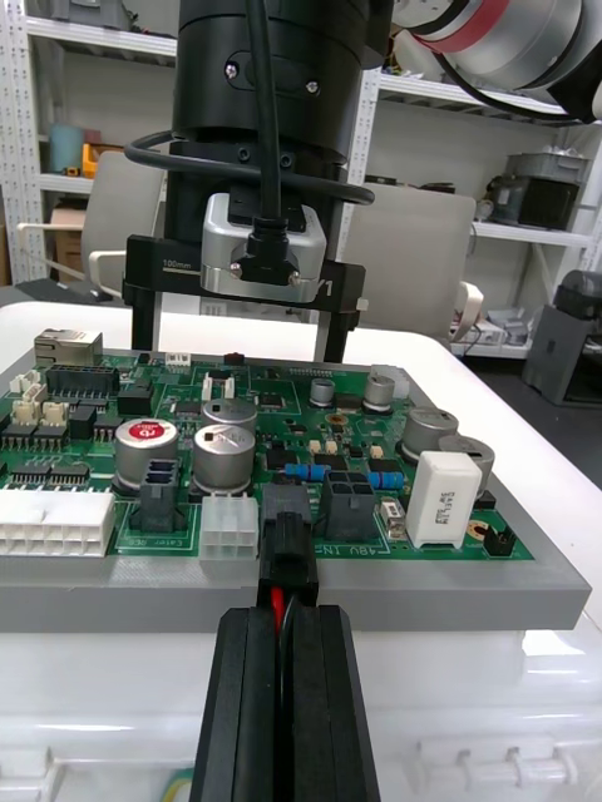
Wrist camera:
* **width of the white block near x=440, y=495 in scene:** 1.6 cm
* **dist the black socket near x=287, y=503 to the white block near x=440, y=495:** 4.0 cm
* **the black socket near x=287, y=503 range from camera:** 13.0 cm
